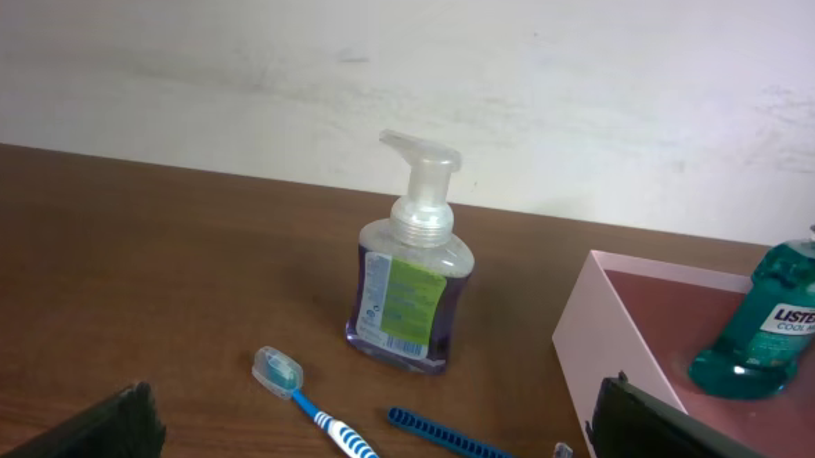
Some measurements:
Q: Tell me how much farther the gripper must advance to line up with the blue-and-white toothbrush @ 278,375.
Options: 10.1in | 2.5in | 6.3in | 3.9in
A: 6.3in
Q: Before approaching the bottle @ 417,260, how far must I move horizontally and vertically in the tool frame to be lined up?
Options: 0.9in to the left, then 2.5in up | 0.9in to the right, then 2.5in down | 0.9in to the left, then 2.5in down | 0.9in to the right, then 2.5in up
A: 0.9in to the right, then 2.5in down
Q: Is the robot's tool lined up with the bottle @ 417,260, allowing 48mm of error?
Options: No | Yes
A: No
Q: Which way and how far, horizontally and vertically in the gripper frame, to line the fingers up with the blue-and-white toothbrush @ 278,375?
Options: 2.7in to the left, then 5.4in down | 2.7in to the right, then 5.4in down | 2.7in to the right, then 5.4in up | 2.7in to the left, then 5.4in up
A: 2.7in to the left, then 5.4in down
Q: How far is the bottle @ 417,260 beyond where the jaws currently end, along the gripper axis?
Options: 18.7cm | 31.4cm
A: 18.7cm
